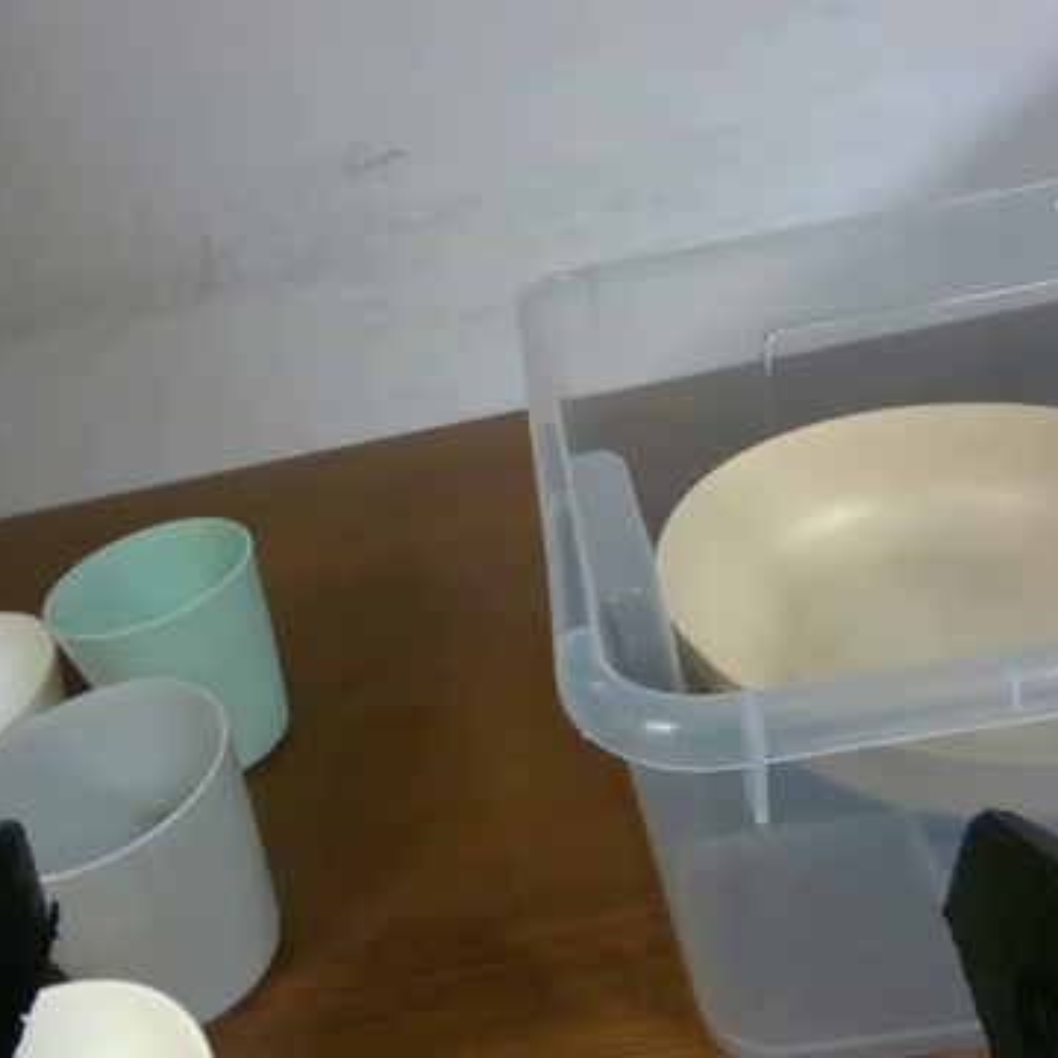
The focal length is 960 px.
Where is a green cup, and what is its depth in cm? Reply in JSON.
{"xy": [148, 583], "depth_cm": 37.5}
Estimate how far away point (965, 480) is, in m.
0.375
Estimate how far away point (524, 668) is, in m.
0.393
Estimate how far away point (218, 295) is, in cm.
57.5
